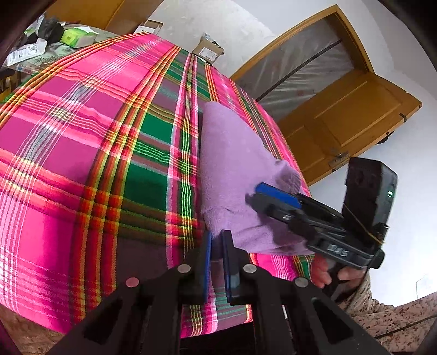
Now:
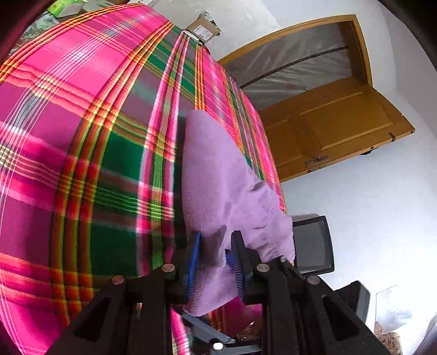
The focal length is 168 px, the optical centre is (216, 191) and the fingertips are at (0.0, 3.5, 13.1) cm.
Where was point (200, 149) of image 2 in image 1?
[216, 127]
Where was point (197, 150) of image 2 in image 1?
[214, 128]
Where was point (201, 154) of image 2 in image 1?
[217, 130]
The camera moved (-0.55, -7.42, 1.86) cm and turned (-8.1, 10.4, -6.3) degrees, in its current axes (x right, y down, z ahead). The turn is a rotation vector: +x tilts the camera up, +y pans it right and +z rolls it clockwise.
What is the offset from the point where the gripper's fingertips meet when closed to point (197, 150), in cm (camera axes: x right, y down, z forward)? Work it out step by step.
Match in image 1: (214, 128)
Lens distortion: too large to triangulate
Depth ≈ 18.1 cm
Right of the camera = (x − centre x) × depth / focal length = (197 − 216) × 18.1 / 168 = -2.0 cm
Down from the camera = (y − centre y) × depth / focal length = (150 − 191) × 18.1 / 168 = -4.4 cm
From the fingertips = (right, down, depth) − fingertips = (-2.0, -4.4, 18.1) − (0.0, 3.5, 13.1) = (-2.0, -7.9, 5.0) cm
Would closing now pinch that exact spot? no
